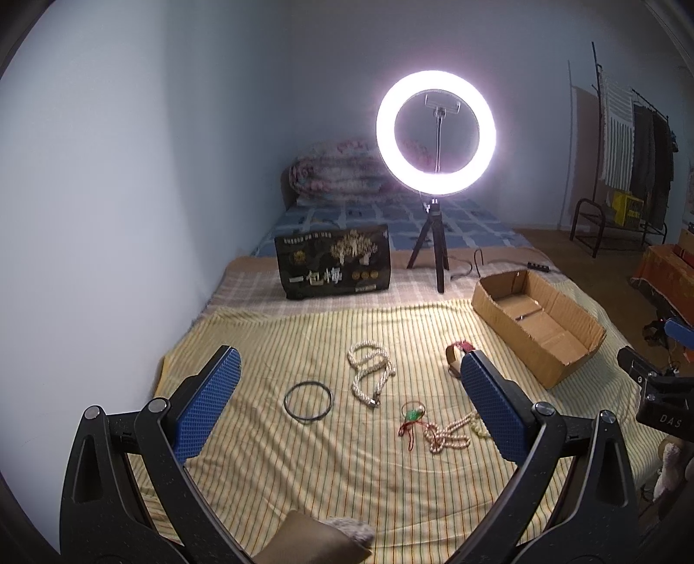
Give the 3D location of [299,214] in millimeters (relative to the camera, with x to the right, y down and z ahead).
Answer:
(-227, -279, 1214)

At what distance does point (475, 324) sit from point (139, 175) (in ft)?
2.228

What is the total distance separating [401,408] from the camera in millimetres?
335

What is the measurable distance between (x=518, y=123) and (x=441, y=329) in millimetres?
1920

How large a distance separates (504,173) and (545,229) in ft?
2.184

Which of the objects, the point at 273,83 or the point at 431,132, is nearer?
the point at 273,83

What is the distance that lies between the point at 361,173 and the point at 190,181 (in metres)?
0.893

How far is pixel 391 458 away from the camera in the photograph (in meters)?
0.270

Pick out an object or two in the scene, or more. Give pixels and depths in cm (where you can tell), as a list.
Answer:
- tripod (435, 224): 56.7 cm
- cream bead strand (451, 434)
- dark bangle (308, 400)
- black printed bag (334, 267): 56.7 cm
- bed (269, 460): 26.8 cm
- white bead necklace (369, 372)

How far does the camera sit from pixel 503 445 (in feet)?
0.206

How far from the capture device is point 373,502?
0.722ft

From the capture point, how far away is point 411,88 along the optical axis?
394mm

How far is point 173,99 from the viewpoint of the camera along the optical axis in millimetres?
383

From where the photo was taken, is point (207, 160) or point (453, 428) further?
point (207, 160)

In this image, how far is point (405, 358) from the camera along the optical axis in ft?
1.370

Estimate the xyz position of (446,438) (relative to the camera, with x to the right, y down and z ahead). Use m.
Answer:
(0.128, 0.213, 0.283)

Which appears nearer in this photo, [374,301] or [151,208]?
[151,208]

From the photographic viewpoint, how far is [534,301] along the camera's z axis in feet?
1.627
